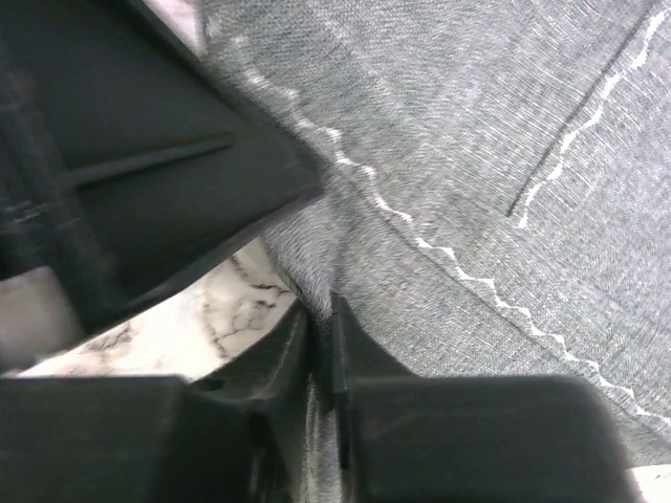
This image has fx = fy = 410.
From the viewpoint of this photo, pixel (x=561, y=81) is 0.15 m away.
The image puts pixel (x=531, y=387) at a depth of 0.03 m.
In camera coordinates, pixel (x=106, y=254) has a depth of 0.07 m.
